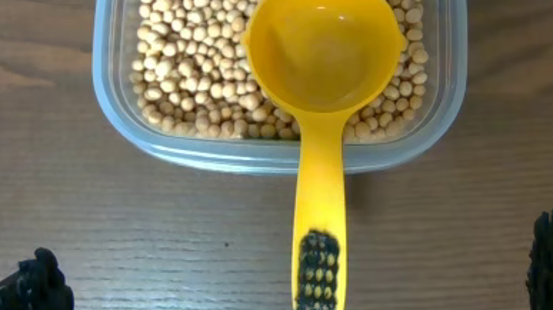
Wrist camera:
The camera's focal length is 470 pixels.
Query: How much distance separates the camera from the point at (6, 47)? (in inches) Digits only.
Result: 10.6
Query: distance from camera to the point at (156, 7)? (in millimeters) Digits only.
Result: 216
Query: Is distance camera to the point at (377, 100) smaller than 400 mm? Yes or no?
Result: Yes
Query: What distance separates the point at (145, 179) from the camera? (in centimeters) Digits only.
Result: 26.7
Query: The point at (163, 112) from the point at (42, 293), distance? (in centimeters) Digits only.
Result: 13.0
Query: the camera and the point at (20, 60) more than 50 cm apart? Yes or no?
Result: No
